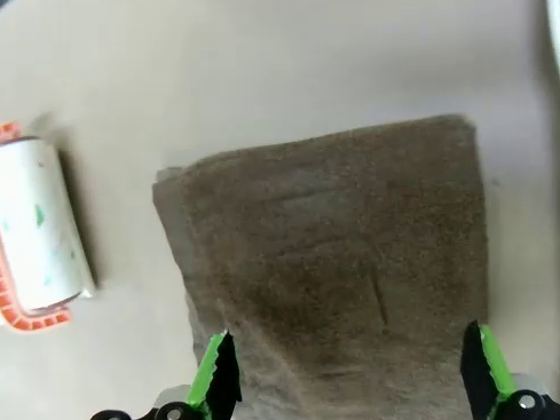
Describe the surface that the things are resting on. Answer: A plain, pale surface
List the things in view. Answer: Brown cloth, white cylindrical object with orange plastic part, green-and-black gripper fingers, part of a white object
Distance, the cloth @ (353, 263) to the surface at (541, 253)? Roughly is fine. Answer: Best guess: 88mm.
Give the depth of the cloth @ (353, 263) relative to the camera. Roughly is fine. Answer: About 189mm.
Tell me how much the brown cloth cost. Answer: Can't tell from the photo
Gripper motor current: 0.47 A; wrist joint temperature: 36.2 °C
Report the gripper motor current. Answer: 0.47 A
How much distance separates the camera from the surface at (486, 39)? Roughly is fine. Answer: I'd say 154mm.
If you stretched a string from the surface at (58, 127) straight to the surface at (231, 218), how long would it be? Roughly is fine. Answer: Approximately 149mm.
